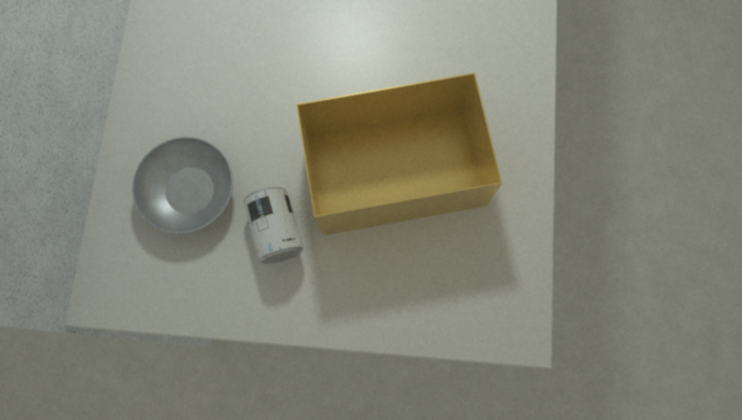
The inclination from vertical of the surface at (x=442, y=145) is 90°.
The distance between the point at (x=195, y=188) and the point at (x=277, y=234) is 0.196 metres.
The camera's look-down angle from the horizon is 76°.
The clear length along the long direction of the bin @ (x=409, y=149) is 0.279 metres.
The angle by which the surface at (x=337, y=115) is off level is 90°.
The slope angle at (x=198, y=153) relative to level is 36°.
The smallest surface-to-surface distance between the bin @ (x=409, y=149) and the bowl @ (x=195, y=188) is 0.129 metres.
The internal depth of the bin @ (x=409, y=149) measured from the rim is 0.133 metres.
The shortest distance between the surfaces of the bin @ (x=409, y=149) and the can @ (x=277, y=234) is 0.035 metres.
